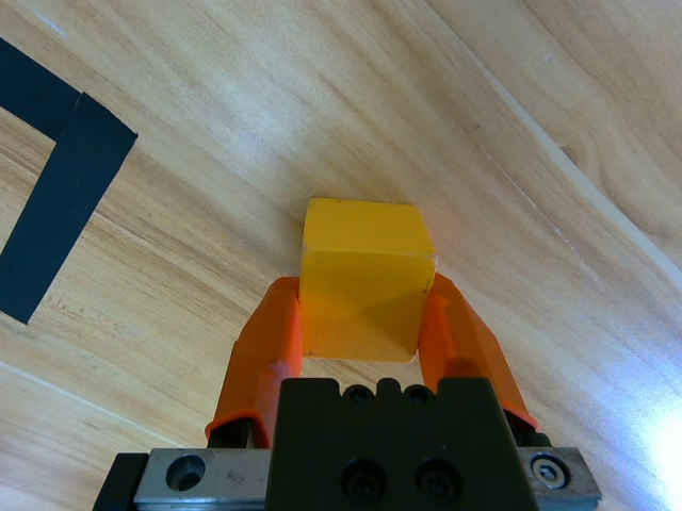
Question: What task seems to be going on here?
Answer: Picking up or placing a block

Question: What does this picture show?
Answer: A robot gripper with orange fingers is around a yellow block above a wooden surface, with a corner of black tape at the left.

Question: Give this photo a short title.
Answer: Gripper holding a yellow block

Question: Depth to the yellow cube at (363,279), please. Answer in m.
Answer: 0.121 metres.

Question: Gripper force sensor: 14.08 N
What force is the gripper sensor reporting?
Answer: The gripper force sensor reports 14.08 N.

